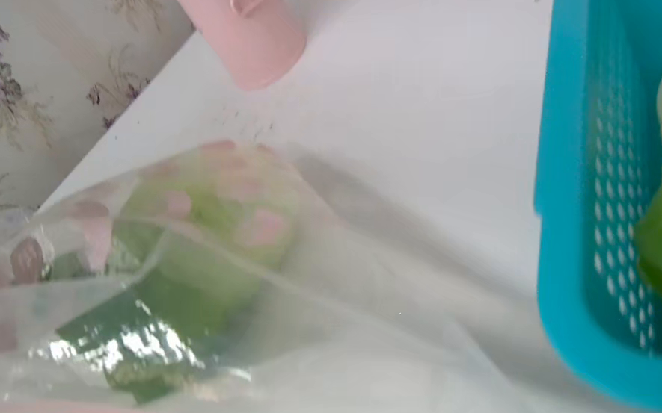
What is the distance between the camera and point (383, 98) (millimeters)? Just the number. 438
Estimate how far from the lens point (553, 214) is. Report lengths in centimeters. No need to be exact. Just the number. 16
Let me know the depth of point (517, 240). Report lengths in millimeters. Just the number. 285
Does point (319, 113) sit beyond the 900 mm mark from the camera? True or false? false
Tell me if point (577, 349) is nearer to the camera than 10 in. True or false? true
